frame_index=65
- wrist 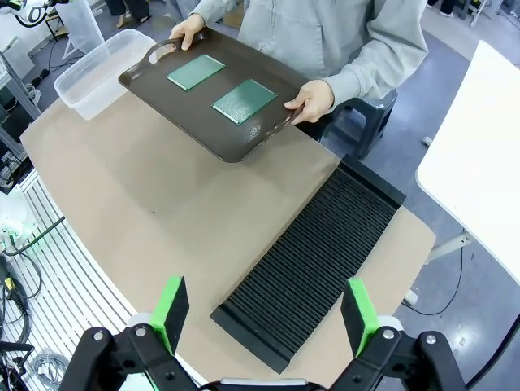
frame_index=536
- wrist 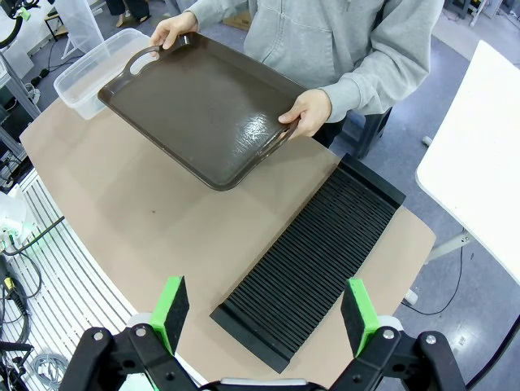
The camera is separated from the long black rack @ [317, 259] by six hundred twelve millimetres.
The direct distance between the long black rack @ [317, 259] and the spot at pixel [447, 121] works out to six hundred forty-one millimetres.
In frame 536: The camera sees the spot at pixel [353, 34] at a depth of five hundred seventy-two millimetres.
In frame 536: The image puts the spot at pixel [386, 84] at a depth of five hundred fifty-nine millimetres.
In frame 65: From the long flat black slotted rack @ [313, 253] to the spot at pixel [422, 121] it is one thousand eight hundred forty-seven millimetres.
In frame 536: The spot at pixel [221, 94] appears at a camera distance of five hundred eighty-three millimetres.
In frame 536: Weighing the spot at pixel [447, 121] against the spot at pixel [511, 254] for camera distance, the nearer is the spot at pixel [511, 254].
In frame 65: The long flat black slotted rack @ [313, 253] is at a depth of six hundred seventeen millimetres.
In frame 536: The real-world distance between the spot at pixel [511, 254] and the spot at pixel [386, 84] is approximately six hundred fifteen millimetres.
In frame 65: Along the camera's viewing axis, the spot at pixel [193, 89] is six hundred one millimetres out.
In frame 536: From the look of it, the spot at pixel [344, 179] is six hundred eighty-three millimetres from the camera.
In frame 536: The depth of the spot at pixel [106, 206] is six hundred sixty-eight millimetres.
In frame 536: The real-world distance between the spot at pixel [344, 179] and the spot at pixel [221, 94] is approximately three hundred forty-five millimetres.
